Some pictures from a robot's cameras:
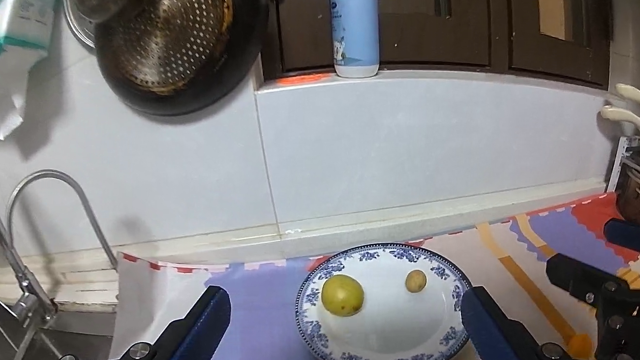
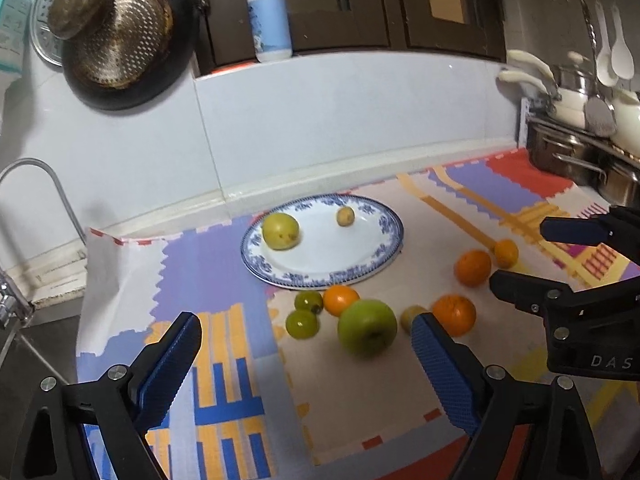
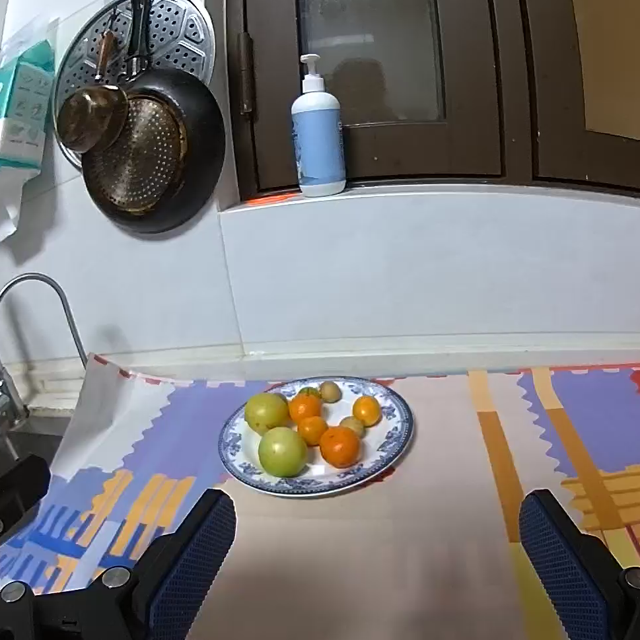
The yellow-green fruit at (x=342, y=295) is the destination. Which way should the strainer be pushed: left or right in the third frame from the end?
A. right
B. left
A. right
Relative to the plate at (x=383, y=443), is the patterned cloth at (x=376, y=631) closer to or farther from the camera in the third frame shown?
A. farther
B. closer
B. closer
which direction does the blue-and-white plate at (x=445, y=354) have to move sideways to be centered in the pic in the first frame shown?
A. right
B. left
B. left
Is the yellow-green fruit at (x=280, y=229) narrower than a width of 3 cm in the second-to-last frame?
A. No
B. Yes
A. No
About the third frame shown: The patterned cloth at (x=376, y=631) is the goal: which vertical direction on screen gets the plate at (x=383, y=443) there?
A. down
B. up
A. down
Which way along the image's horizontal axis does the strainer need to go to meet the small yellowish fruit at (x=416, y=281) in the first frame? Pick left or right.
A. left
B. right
B. right
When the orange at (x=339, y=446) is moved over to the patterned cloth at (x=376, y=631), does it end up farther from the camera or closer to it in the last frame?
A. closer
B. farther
A. closer
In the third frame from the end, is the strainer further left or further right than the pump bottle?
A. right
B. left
B. left
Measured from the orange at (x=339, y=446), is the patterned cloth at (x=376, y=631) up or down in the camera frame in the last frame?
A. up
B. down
B. down
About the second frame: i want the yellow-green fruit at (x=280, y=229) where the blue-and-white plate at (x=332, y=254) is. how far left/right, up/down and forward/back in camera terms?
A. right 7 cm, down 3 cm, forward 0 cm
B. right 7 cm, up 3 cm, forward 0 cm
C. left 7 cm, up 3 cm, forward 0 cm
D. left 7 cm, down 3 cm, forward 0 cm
A. right 7 cm, down 3 cm, forward 0 cm
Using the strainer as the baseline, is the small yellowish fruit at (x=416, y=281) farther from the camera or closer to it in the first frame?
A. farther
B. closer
A. farther
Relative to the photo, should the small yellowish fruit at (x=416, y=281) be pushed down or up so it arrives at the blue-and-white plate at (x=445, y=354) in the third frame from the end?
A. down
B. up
A. down
